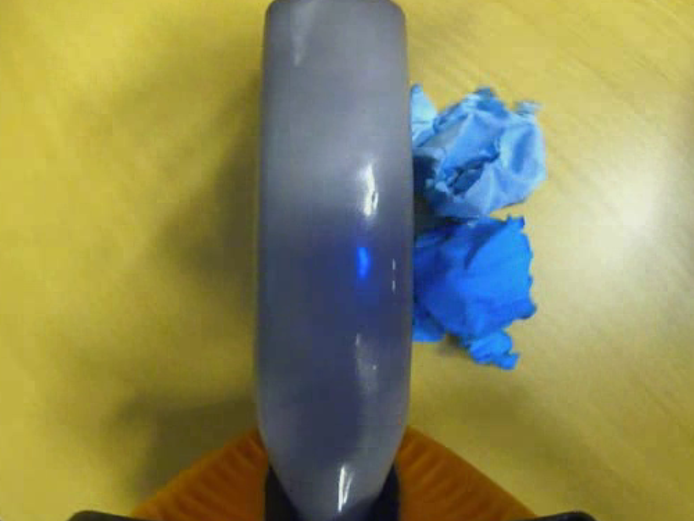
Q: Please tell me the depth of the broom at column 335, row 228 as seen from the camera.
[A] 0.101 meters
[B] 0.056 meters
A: [A]
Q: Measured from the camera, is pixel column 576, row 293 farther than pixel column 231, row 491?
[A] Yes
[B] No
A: [A]
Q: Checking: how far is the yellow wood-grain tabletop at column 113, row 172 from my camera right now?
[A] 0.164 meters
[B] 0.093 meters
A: [A]
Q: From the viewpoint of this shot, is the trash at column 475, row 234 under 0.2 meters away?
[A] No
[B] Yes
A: [B]
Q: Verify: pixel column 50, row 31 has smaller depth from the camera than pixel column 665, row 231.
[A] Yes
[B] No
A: [B]
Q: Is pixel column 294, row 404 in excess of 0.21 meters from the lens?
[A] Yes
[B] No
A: [B]
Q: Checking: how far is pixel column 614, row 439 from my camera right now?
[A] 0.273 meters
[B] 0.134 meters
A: [B]
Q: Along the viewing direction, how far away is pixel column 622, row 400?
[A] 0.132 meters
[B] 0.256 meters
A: [A]
